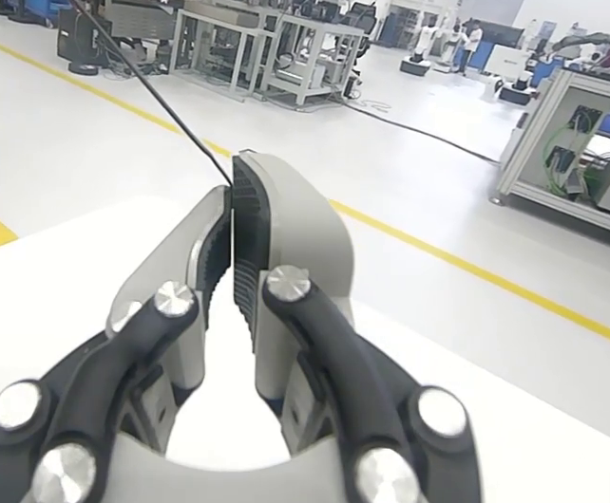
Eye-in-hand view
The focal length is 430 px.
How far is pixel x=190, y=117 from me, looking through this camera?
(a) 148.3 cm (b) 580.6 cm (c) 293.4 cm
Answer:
(c) 293.4 cm
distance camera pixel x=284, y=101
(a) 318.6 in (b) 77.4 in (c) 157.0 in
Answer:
(c) 157.0 in
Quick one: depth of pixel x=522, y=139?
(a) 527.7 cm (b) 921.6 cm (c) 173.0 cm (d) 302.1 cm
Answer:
(d) 302.1 cm
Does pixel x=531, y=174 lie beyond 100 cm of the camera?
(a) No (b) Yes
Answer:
(b) Yes
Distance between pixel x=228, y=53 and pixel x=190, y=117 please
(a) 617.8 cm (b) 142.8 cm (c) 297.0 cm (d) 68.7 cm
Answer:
(b) 142.8 cm
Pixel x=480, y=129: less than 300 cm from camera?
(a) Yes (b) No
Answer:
(b) No
